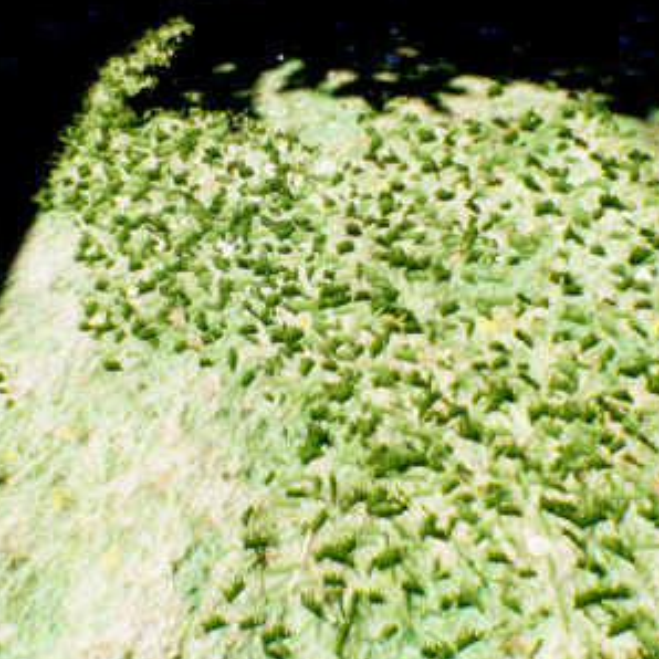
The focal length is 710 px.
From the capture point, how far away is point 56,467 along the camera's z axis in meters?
3.11

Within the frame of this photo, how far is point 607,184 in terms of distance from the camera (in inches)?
156

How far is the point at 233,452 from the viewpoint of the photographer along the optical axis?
10.0 ft

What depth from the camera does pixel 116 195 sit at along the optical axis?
4.72 m

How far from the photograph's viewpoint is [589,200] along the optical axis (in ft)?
13.0

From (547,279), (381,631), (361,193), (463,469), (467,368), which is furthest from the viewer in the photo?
(361,193)

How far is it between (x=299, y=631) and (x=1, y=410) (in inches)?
73.4

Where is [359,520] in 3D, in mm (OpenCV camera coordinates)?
(97, 688, 2763)

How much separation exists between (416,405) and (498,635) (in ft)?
2.92

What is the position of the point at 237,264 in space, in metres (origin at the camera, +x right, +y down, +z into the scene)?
(-0.53, -0.38, 3.94)

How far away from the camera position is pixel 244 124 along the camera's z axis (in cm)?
512

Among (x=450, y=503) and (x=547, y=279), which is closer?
(x=450, y=503)

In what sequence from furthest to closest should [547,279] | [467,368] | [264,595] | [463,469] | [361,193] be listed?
[361,193]
[547,279]
[467,368]
[463,469]
[264,595]

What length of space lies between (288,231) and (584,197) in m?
1.65

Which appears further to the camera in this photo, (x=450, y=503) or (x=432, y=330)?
(x=432, y=330)

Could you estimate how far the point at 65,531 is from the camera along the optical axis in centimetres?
288

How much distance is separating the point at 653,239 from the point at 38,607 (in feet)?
10.3

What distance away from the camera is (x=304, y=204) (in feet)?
13.8

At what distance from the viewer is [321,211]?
13.9 feet

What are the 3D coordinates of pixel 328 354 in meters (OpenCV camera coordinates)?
(-0.02, 0.10, 3.34)

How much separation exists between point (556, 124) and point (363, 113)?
1.34 m

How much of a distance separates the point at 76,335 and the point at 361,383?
159 cm
